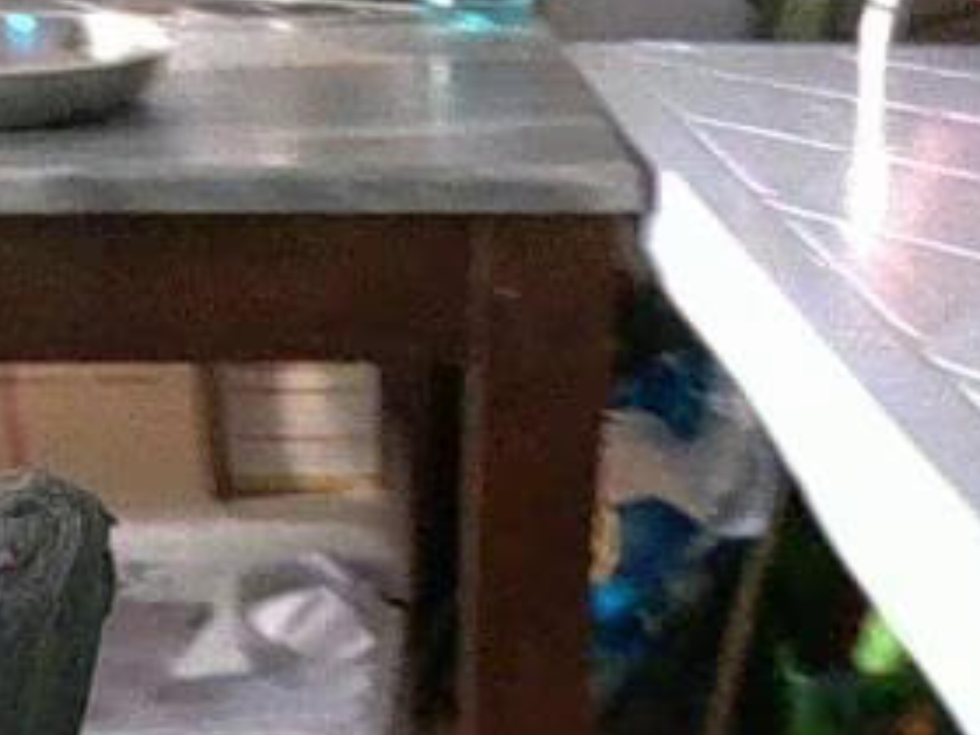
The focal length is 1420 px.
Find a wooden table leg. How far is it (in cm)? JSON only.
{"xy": [540, 341], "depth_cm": 64.9}
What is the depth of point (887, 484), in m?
0.36
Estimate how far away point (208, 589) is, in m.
1.13
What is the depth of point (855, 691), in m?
1.10
